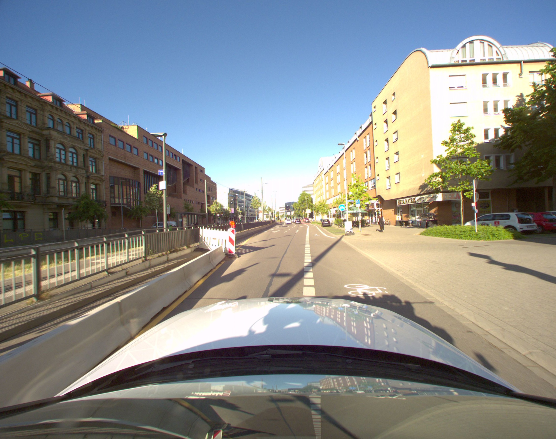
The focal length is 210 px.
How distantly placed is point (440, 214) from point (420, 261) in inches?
768

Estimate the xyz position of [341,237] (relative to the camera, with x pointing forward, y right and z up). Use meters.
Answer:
(17.91, 5.11, -1.62)

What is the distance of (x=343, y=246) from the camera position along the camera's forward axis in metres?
12.0

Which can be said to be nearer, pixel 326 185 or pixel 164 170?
pixel 164 170

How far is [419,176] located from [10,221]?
4438 centimetres

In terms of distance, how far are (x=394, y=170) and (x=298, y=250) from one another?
24019mm

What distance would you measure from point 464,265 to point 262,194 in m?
37.1

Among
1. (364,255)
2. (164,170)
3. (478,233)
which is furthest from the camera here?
(478,233)

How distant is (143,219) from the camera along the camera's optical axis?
42.3m

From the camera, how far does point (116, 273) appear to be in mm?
5313

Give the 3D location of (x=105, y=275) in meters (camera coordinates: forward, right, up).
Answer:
(5.08, -4.32, -1.38)

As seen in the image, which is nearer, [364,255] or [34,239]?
[364,255]

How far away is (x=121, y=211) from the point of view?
3704cm

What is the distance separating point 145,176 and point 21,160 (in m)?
23.1

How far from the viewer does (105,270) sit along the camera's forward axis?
16.8ft

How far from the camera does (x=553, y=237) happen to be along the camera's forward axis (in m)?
11.5

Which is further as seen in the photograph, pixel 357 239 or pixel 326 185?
pixel 326 185

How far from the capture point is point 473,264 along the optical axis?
6.22 metres

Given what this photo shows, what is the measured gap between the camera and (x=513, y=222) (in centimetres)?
1323

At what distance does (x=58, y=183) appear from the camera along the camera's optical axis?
84.1ft

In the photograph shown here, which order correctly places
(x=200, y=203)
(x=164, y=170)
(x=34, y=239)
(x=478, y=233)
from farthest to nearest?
(x=200, y=203) → (x=34, y=239) → (x=478, y=233) → (x=164, y=170)

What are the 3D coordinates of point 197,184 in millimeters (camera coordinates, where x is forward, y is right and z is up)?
(69855, -28417, 11270)

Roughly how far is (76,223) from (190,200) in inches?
1544
